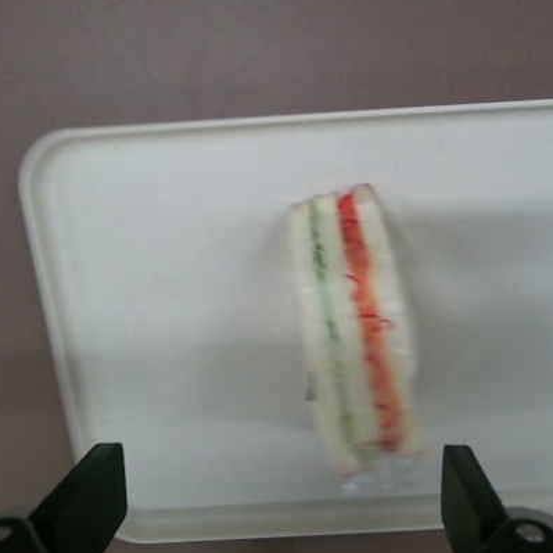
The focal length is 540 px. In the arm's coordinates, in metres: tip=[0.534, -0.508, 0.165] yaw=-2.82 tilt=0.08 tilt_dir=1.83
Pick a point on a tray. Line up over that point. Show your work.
Tray: pixel (546, 216)
Where the gripper would land: (301, 348)
Gap right in the picture ≈ 0.138 m
Gap up in the picture ≈ 0.049 m
Picture right, in the arm's axes = (cos(yaw), sin(yaw)) = (cos(-2.82), sin(-2.82)) = (-0.949, -0.316)
Picture up, in the arm's axes = (-sin(yaw), cos(yaw)) = (0.316, -0.949)
Move = gap right * picture right + gap up * picture up = 0.138 * (-0.949, -0.316) + 0.049 * (0.316, -0.949) = (-0.115, -0.090) m
New position = tip + move = (0.534, -0.508) + (-0.115, -0.090) = (0.419, -0.598) m
Length of the move = sqrt((-0.115)^2 + (-0.090)^2) = 0.146 m
Lined up to begin with (within 0.02 m)? 0.146 >= 0.02, so no
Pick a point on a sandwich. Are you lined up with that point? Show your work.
Sandwich: pixel (352, 331)
Where the gripper would land: (301, 348)
Gap right in the picture ≈ 0.023 m
Gap up in the picture ≈ 0.009 m
Picture right, in the arm's axes = (cos(yaw), sin(yaw)) = (cos(-2.82), sin(-2.82)) = (-0.949, -0.316)
Picture up, in the arm's axes = (-sin(yaw), cos(yaw)) = (0.316, -0.949)
Move = gap right * picture right + gap up * picture up = 0.023 * (-0.949, -0.316) + 0.009 * (0.316, -0.949) = (-0.019, -0.016) m
New position = tip + move = (0.534, -0.508) + (-0.019, -0.016) = (0.515, -0.524) m
Length of the move = sqrt((-0.019)^2 + (-0.016)^2) = 0.025 m
Lined up (within 0.02 m)? 0.025 >= 0.02, so no
